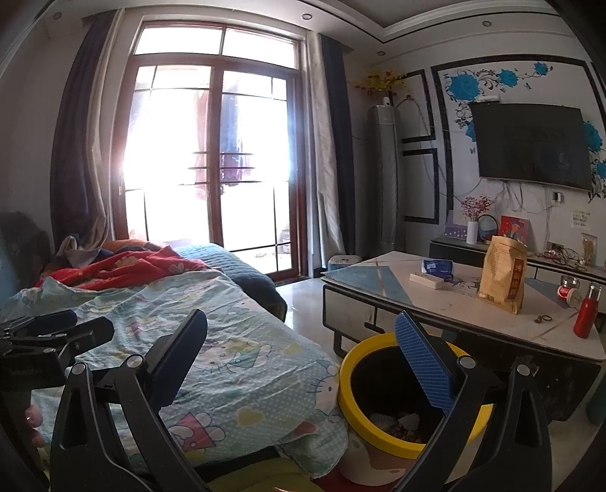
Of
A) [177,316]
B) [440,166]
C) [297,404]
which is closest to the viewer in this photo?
[297,404]

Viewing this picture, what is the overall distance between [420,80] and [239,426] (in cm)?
300.6

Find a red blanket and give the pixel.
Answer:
(125, 267)

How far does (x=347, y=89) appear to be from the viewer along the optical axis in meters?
2.10

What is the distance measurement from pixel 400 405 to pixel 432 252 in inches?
66.79

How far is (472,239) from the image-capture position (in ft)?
5.28

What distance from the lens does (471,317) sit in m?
0.58

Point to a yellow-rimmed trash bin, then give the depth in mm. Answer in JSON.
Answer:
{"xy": [349, 382], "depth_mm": 291}

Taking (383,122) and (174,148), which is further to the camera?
(383,122)

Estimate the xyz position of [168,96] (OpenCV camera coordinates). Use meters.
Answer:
(-1.102, -1.258, 1.380)

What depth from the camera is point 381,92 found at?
2.17 m

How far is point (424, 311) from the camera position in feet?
2.23

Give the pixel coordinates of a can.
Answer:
(566, 291)

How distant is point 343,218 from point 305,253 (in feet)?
1.68

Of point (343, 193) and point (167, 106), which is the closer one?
point (167, 106)

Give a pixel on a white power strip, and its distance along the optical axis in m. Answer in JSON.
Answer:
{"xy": [426, 280], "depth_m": 0.874}

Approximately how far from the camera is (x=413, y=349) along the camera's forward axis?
0.283 ft

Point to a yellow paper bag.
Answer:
(502,276)

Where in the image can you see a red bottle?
[585, 314]

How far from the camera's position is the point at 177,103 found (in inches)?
56.95

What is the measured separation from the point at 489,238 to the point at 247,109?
2.51 m

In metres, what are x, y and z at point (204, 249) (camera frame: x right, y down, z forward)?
(-0.634, 0.005, 1.433)

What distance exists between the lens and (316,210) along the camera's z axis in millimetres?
2149
